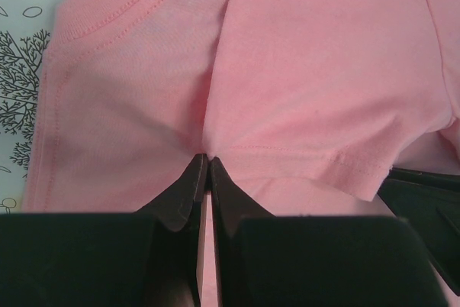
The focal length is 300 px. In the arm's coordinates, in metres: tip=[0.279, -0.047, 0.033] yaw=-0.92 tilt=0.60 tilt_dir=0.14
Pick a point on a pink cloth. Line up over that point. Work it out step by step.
Pink cloth: at (296, 62)
Where the gripper would land: (200, 152)
Error right in the picture ≈ 0.052 m
Error up in the picture ≈ 0.046 m
Picture right, in the arm's axes = (cos(yaw), sin(yaw)) = (cos(-0.92), sin(-0.92)) = (0.606, -0.796)
Picture up, in the arm's axes = (-sin(yaw), cos(yaw)) = (0.796, 0.606)
Move = error right · picture right + error up · picture up = 0.052 · (0.606, -0.796) + 0.046 · (0.796, 0.606) = (0.068, -0.014) m
Goal = tip + move = (0.279, -0.047) + (0.068, -0.014) = (0.347, -0.061) m
Length of the move = √(0.068² + (-0.014)²) = 0.069 m
Already lined up (within 0.02 m)? 0.069 ≥ 0.02, so no
